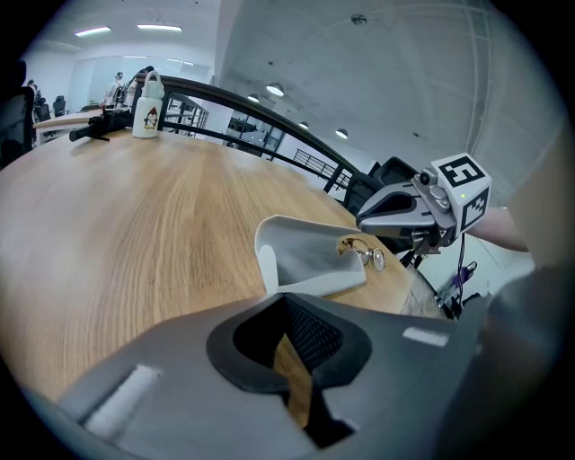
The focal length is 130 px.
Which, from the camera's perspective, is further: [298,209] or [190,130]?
[190,130]

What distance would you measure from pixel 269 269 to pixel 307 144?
100.2 centimetres

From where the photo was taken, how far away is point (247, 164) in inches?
17.38

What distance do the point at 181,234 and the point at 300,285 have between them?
0.14m

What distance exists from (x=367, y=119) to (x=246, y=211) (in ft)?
18.17

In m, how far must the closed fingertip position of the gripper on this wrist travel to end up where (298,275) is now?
0.05

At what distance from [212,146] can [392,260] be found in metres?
0.76

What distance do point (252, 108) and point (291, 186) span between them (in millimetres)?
564

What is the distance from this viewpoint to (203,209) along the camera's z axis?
0.17 m

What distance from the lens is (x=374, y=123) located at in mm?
3303

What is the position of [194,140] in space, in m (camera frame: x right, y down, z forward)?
(-0.361, -0.348, 0.446)

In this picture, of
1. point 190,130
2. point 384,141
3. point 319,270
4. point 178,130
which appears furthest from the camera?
point 384,141

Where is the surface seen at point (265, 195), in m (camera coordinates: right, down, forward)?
(-0.038, -0.067, 0.301)

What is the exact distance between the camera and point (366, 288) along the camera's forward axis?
7.53 inches

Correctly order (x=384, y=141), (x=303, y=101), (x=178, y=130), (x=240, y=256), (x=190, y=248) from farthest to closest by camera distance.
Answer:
(x=303, y=101)
(x=384, y=141)
(x=178, y=130)
(x=240, y=256)
(x=190, y=248)

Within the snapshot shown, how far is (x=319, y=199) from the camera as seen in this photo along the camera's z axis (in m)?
0.50

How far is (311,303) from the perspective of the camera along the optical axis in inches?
3.34

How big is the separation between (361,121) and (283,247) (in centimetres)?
563.7

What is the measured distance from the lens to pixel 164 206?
14.2 cm

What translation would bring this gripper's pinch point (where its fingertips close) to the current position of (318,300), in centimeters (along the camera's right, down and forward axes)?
(1.9, 0.3, -1.9)

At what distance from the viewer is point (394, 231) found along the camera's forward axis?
0.15 meters

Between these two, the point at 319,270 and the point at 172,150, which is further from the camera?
the point at 172,150

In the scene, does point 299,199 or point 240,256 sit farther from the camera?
point 299,199

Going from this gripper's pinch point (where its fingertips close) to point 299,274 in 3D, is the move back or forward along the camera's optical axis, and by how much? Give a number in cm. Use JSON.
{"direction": "forward", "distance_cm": 4.7}

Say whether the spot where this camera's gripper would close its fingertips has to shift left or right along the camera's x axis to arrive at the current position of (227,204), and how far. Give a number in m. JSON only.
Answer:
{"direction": "left", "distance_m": 0.096}

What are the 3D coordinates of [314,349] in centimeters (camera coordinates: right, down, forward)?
(2.0, 7.7, 6.5)

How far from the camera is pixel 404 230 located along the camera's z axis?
0.14 meters
